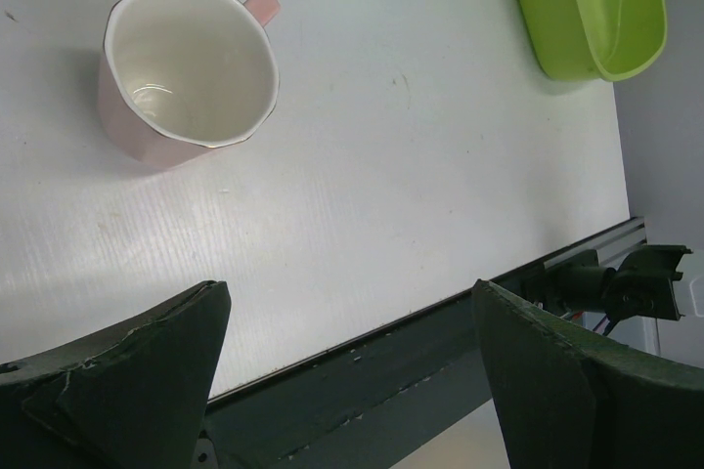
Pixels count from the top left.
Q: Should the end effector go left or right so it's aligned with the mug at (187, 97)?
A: Left.
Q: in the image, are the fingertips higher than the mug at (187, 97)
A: No.
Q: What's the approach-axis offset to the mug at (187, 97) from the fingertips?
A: ~18.9 cm.
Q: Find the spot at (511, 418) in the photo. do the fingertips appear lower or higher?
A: Higher.
